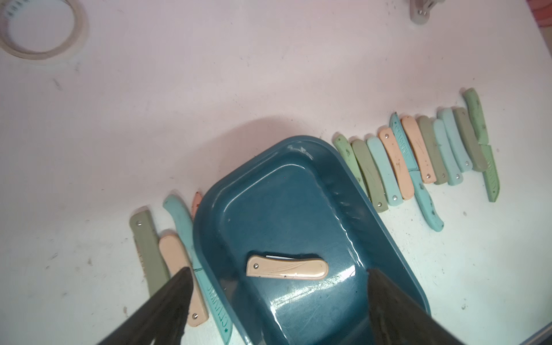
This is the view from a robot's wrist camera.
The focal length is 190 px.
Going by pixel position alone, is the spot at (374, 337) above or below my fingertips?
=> below
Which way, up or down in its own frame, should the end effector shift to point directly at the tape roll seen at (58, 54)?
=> up
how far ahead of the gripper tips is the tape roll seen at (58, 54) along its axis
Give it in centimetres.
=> about 19.5 cm
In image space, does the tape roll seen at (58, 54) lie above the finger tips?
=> yes
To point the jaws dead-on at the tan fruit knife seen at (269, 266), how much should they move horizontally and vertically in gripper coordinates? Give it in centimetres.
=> 0.8 cm to the left, then 11.0 cm down
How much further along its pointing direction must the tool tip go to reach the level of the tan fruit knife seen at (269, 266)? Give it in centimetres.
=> about 9.2 cm
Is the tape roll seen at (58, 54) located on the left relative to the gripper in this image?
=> yes
